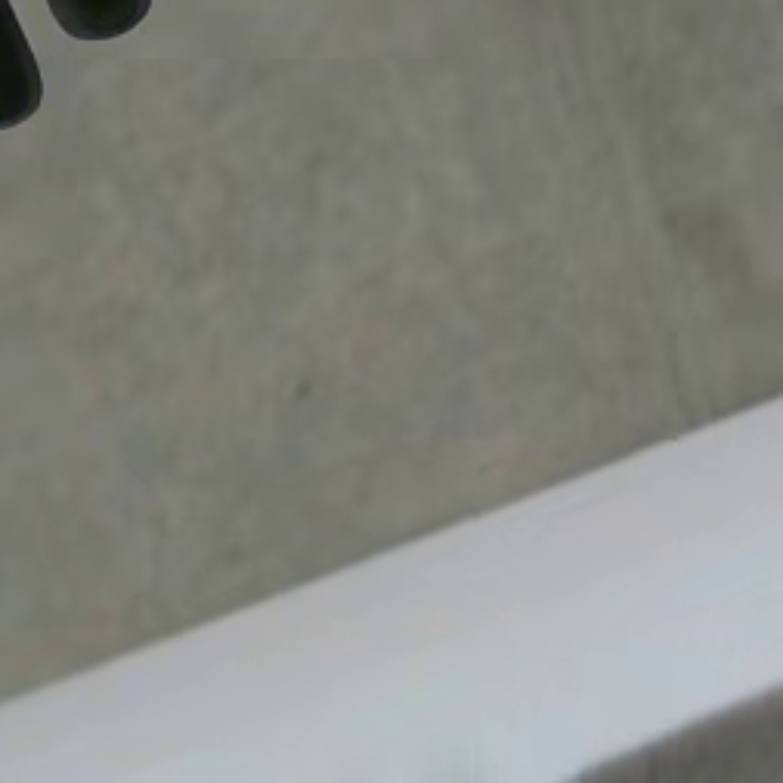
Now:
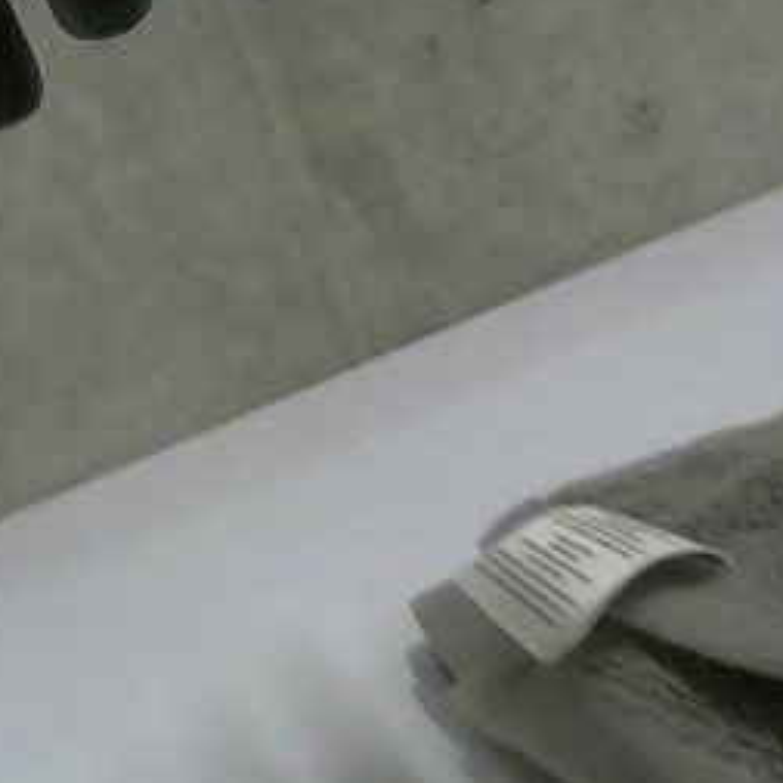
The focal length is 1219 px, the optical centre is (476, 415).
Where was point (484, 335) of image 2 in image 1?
out of view
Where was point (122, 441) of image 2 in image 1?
[472, 492]
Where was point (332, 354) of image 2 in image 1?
[675, 414]
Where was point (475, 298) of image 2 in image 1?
out of view
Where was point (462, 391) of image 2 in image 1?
out of view
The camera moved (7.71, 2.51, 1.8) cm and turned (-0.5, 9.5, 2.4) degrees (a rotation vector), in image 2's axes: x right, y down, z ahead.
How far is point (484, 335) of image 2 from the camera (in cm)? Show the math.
Match in image 1: out of view, so can't triangulate
Estimated depth: about 64.5 cm
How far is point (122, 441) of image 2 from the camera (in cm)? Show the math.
Match in image 1: (472, 492)
Lens distortion: small
With the camera's turn undone = (472, 492) rotated by (0.5, -9.5, -2.4) degrees = (271, 487)
Shift in x = 271 - 122 = 149 px
Pixels from centre = 271 - 476 = -205 px
Depth = (focal length * move right - pixels from centre * move ahead) / shift = (1219 * 7.71 - (-205) * 1.8) / 149 = (9398.49 - (-369)) / 149 = 9767.49 / 149 = 65.6 cm
